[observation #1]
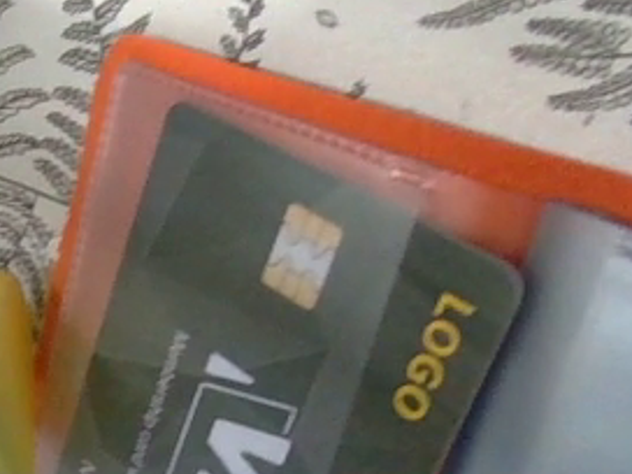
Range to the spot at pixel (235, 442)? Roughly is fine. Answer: 13 centimetres
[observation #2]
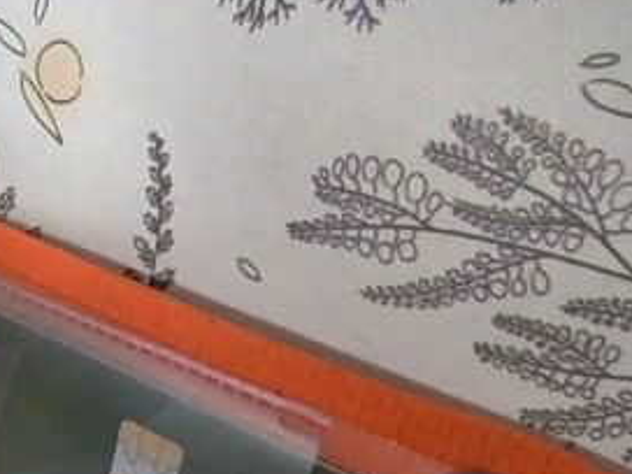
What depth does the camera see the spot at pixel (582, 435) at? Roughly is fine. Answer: 8 centimetres
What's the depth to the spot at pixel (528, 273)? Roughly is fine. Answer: 8 centimetres
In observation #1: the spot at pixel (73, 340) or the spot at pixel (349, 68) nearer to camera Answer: The spot at pixel (349, 68)
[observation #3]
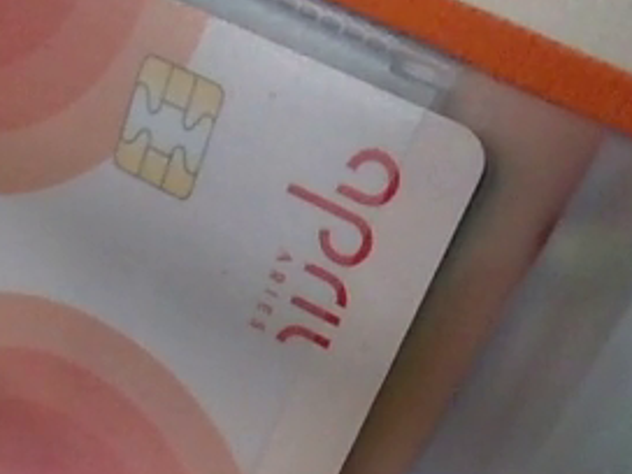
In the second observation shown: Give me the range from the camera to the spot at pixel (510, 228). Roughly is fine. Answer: 8 centimetres
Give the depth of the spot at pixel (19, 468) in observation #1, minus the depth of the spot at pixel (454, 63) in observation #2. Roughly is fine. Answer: 4 centimetres
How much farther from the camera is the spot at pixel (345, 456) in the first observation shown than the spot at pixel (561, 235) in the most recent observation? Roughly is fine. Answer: 4 centimetres
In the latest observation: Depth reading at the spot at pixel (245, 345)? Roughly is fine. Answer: 9 centimetres
